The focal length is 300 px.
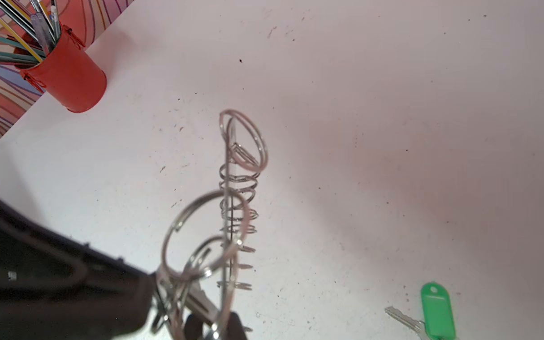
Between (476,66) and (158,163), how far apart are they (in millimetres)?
422

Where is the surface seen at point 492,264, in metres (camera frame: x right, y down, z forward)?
(0.202, 0.083, 0.341)

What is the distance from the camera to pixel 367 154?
394 millimetres

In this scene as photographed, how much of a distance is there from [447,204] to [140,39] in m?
0.524

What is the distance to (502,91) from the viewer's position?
40.6cm

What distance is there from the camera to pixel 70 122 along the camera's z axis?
47.0cm

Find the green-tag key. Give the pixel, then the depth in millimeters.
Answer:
(438, 317), 325 millimeters

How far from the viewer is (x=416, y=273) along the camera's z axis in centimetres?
34.3

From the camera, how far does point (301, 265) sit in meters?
0.354

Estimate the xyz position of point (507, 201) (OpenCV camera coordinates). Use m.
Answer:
(0.228, 0.028, 0.361)

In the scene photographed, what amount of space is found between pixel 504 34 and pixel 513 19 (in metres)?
0.024

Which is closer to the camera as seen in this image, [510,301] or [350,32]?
[510,301]

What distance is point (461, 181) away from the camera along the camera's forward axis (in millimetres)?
372

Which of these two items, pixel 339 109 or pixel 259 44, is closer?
pixel 339 109

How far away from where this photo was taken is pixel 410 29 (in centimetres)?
45.2

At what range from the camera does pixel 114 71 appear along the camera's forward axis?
0.500m

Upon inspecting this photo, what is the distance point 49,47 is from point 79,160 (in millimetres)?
165

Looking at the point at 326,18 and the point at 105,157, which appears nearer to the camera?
the point at 105,157
